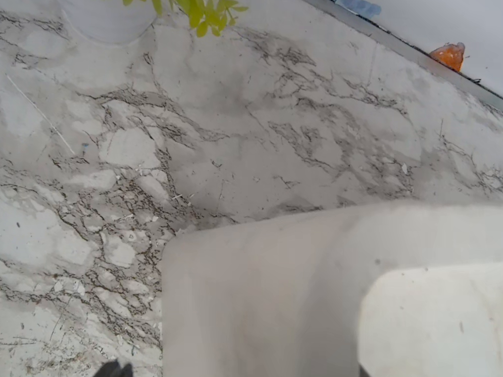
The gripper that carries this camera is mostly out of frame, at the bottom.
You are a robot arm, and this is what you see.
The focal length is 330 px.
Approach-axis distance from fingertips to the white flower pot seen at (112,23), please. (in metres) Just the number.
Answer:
0.26
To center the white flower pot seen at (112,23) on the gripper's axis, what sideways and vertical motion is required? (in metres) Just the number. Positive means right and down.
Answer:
(-0.10, -0.08)
